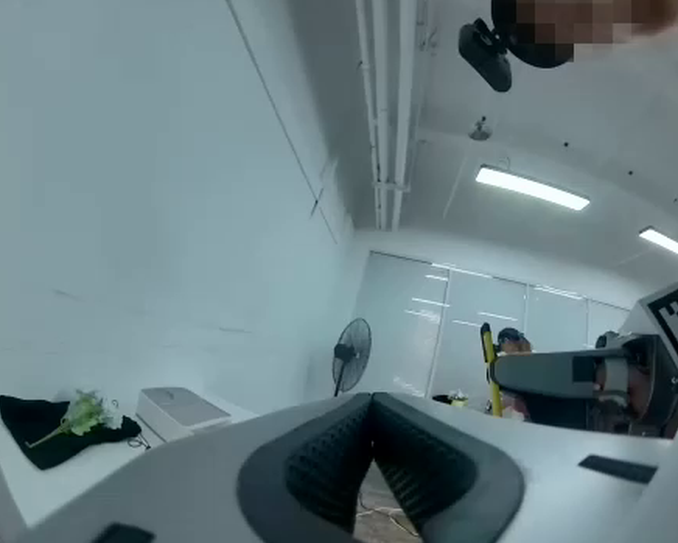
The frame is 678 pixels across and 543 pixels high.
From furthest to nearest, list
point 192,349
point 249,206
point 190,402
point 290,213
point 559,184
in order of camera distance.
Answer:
1. point 559,184
2. point 290,213
3. point 249,206
4. point 192,349
5. point 190,402

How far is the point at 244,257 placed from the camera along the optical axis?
1.16 metres

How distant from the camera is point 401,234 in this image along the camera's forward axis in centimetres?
297.4

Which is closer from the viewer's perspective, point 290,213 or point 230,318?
point 230,318

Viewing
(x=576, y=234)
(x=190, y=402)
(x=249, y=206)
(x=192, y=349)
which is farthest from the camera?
(x=576, y=234)

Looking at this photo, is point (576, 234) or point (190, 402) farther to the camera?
point (576, 234)

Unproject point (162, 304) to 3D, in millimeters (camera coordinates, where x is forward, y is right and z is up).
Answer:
(750, -633, -110)

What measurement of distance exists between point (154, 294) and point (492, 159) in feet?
10.60

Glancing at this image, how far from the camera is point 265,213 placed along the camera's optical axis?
1240mm

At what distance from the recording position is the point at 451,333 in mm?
2561

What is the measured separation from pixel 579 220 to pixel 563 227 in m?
0.35

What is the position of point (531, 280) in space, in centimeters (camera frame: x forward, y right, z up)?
(252.2, 254.0, -10.4)

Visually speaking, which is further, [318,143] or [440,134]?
[440,134]

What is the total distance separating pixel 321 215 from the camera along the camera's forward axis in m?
1.95

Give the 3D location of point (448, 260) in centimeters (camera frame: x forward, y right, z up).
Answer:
(278.6, 138.9, 14.8)

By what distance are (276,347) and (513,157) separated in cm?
313.6

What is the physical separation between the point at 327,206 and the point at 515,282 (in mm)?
2567

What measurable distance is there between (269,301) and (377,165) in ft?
4.78

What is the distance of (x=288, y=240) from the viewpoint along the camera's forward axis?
1.53 metres

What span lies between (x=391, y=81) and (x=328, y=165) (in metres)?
0.80

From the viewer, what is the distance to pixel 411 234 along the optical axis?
2956mm

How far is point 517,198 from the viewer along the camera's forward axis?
2778 mm

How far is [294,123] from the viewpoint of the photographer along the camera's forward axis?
4.066 feet
